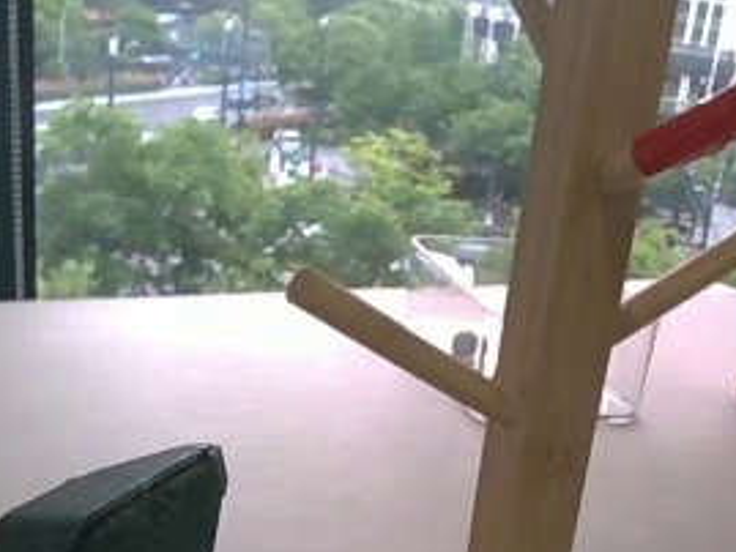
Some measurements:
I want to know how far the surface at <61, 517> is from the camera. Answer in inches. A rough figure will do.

That's 3 in.

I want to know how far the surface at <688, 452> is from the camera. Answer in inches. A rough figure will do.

That's 22 in.

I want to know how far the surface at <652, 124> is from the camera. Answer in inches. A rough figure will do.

That's 9 in.

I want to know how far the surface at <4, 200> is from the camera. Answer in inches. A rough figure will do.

That's 35 in.

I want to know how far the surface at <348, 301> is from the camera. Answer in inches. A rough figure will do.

That's 8 in.

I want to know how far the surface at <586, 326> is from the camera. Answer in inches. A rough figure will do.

That's 10 in.

